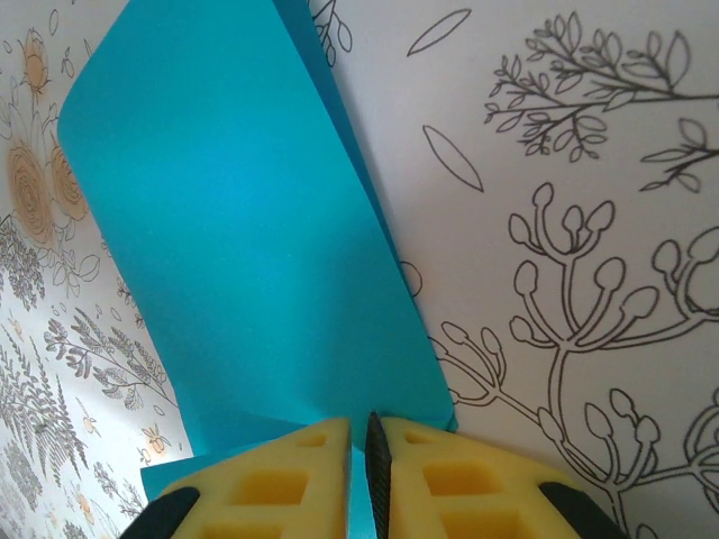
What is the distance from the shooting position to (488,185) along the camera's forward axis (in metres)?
0.067

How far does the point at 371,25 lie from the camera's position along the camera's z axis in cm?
7.2

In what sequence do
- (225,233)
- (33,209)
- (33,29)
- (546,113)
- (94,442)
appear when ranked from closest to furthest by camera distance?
1. (546,113)
2. (225,233)
3. (33,29)
4. (33,209)
5. (94,442)

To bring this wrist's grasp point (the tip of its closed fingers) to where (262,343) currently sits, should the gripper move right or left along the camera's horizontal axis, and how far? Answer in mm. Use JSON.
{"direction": "left", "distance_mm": 26}

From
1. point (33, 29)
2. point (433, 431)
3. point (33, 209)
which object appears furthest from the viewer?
point (33, 209)

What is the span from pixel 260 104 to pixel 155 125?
4.0 centimetres

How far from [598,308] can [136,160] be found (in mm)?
118

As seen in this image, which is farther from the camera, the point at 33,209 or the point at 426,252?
the point at 33,209

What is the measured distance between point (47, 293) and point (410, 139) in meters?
0.189

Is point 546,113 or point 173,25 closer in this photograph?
point 546,113

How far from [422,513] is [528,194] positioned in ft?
0.151

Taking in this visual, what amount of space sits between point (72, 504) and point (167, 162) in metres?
0.242

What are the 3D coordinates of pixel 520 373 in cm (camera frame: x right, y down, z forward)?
(2.6, 1.7, 7.1)

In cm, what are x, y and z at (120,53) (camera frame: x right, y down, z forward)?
(-6.2, -5.5, 11.1)

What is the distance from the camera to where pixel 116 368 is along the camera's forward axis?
6.49 inches

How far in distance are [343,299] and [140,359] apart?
9.9 cm

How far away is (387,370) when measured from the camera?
0.284 ft

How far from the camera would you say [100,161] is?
13.2 cm

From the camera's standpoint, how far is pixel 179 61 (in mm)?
98

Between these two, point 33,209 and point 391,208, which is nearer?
point 391,208

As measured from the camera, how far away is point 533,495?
0.195 feet

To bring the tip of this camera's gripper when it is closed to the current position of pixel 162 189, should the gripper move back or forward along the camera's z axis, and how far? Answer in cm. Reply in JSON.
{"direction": "forward", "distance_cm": 2.3}

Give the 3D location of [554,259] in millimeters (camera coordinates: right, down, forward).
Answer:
(28, -1, 64)

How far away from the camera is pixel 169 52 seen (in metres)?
0.100

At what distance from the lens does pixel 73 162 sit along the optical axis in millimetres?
141

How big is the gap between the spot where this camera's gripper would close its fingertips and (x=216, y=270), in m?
0.055

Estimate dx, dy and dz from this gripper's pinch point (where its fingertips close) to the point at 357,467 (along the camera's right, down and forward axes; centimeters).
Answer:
(-0.2, 1.1, 0.9)
